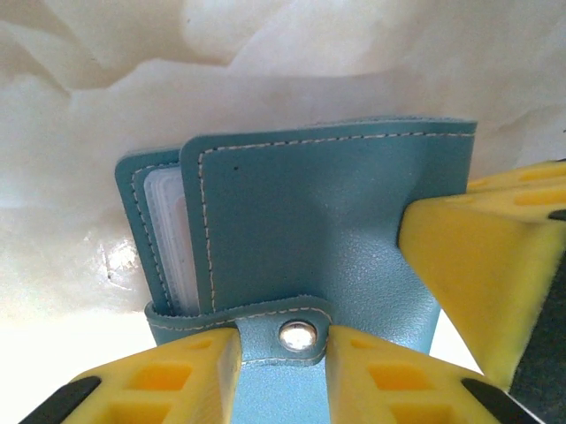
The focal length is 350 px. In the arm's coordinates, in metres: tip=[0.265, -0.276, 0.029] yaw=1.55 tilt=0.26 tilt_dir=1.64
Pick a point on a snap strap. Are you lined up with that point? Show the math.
Snap strap: at (296, 329)
Spot straight below the gripper: (280, 341)
Gap right in the image ≈ 0.002 m
Gap up in the image ≈ 0.009 m
Image right, in the arm's axes = (cos(yaw), sin(yaw)) = (cos(1.55), sin(1.55)) = (0.021, 1.000)
Image up, in the arm's axes = (-sin(yaw), cos(yaw)) = (-1.000, 0.021)
Move = gap right × image right + gap up × image up = 0.002 × (0.021, 1.000) + 0.009 × (-1.000, 0.021) = (-0.009, 0.002) m
New position = tip + move = (0.265, -0.276) + (-0.009, 0.002) = (0.256, -0.274) m
Length of the move = √((-0.009)² + 0.002²) = 0.009 m
Lined up (within 0.02 m)? 0.009 < 0.02, so yes
